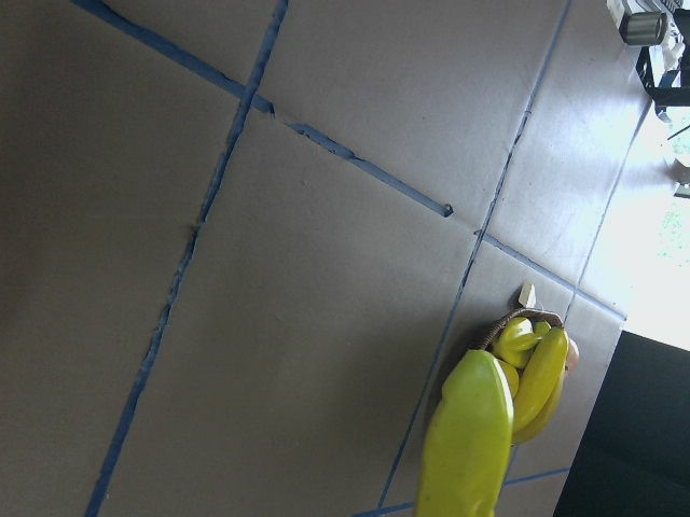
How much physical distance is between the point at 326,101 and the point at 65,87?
20.6cm

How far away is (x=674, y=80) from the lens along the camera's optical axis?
1.257 meters

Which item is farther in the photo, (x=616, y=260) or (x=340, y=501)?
(x=616, y=260)

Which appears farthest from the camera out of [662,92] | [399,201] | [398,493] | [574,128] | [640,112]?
[662,92]

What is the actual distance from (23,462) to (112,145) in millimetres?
220

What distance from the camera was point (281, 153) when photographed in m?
0.415

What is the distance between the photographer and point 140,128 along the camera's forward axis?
1.091 ft

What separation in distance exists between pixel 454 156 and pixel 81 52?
402 millimetres

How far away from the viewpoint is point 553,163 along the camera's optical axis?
0.760 meters

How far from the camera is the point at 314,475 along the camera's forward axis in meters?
0.549

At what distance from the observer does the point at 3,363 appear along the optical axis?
31.1 cm

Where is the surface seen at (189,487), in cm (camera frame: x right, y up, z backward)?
(-13.6, -19.6, -43.5)

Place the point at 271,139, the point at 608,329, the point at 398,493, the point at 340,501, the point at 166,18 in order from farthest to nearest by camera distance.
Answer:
1. the point at 608,329
2. the point at 398,493
3. the point at 340,501
4. the point at 271,139
5. the point at 166,18

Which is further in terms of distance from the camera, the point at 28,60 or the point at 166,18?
the point at 166,18

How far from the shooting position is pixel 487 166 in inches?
25.06

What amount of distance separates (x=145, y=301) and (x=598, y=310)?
998mm

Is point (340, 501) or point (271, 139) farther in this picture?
point (340, 501)

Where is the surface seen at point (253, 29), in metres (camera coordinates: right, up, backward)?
(-0.068, 0.171, -0.370)

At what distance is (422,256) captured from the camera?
0.586 metres

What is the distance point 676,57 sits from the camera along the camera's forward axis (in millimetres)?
1237

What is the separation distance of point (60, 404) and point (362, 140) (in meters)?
0.327

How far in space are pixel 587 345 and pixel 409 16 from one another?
0.873 m

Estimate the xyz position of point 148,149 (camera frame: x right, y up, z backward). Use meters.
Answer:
(-0.133, 0.076, -0.339)
